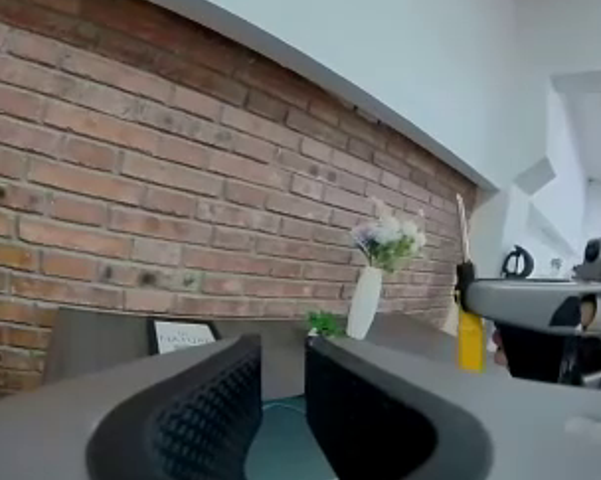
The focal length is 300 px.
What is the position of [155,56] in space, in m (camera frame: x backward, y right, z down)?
(-0.513, -0.308, -0.383)

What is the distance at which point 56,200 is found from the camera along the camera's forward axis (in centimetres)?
47.6

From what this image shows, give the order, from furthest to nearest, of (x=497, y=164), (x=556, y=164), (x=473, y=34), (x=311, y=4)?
(x=556, y=164), (x=497, y=164), (x=473, y=34), (x=311, y=4)

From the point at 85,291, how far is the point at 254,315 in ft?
1.395

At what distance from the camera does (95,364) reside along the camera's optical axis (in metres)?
0.409

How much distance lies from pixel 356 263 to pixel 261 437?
76.0cm

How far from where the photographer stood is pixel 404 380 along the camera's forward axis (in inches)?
2.68

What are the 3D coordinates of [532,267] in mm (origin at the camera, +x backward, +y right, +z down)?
(-1364, 1211, 177)

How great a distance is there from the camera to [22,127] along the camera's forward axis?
405mm

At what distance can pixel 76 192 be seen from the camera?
49.5 centimetres

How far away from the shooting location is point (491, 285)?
7.15 inches

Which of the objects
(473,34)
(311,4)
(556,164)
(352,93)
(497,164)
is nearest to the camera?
(311,4)

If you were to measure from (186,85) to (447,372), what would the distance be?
68.5 cm

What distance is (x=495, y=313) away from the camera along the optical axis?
177mm

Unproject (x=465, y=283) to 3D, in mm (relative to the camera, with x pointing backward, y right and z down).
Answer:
(-197, 115, 33)

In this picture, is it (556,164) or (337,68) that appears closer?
(337,68)

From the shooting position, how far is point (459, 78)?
37.95 inches

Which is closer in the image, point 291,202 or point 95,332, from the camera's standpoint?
point 95,332

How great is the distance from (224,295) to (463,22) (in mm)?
1335

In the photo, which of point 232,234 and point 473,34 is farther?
point 473,34

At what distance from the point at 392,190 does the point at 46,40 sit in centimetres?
108.5

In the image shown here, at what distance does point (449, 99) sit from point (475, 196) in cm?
72.7

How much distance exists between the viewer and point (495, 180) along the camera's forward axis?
4.311ft
